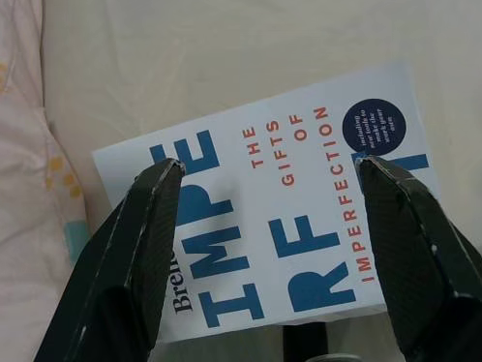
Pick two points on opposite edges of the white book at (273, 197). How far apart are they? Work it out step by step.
Real span ≈ 14.1 cm
Edges: (247, 104), (308, 318)
Span in the image = √((308 − 247)² + (318 − 104)²) = 223 px
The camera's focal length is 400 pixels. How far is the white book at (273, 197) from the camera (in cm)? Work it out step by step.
Distance = focal length × real span / span in the image = 400 × 14.1 / 223 = 25.3 cm
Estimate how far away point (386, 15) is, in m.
0.297
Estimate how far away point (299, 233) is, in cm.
25.1
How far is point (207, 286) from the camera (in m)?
0.264
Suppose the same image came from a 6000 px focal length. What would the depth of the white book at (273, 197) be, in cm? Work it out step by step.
Distance = focal length × real span / span in the image = 6000 × 14.1 / 223 = 379.4 cm
